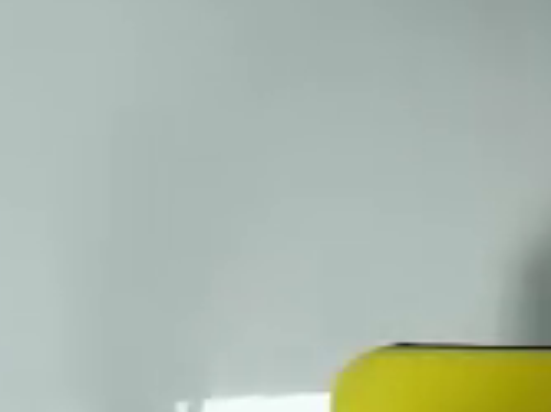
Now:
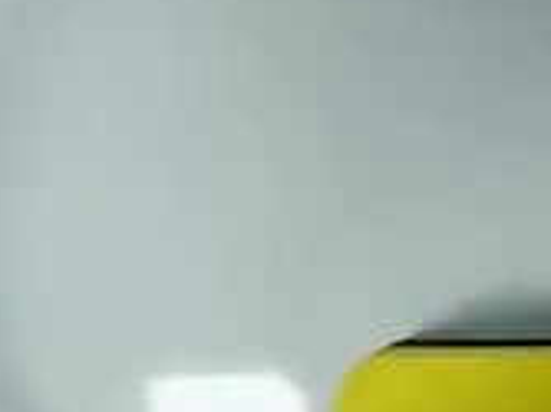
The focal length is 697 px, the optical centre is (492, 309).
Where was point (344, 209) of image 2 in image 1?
out of view
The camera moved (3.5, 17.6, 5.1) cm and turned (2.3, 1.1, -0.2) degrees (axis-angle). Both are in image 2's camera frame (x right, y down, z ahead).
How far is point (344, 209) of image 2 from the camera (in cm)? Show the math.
Same point in image 1: out of view, so can't triangulate
Depth by eye ≈ 12.5 cm
